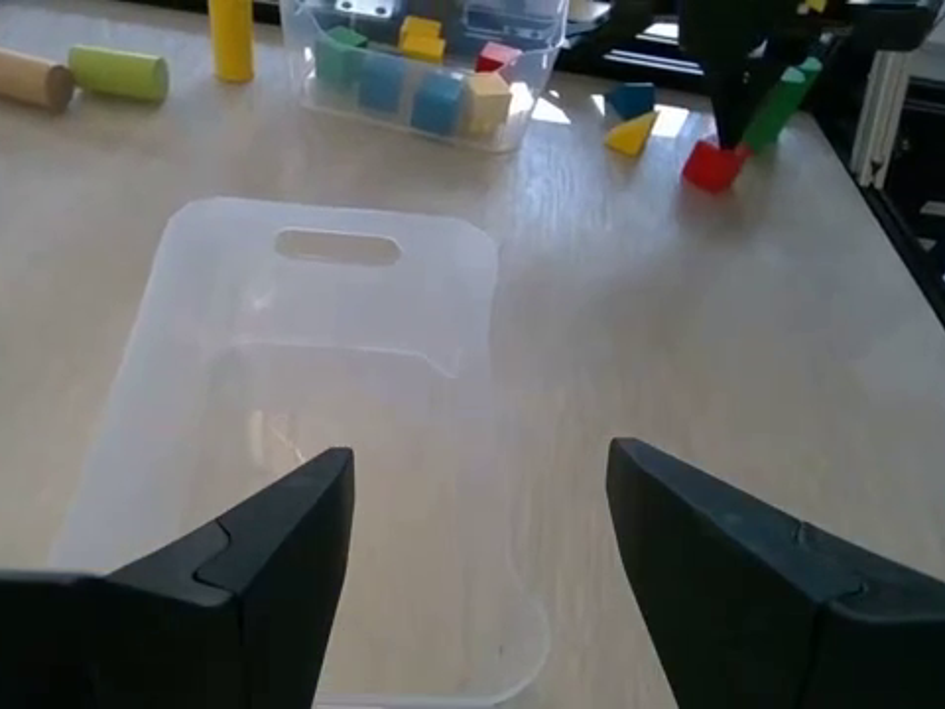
Is the blue block at 438,99 more than 8 centimetres wide, edge to edge? Format: JSON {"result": false}
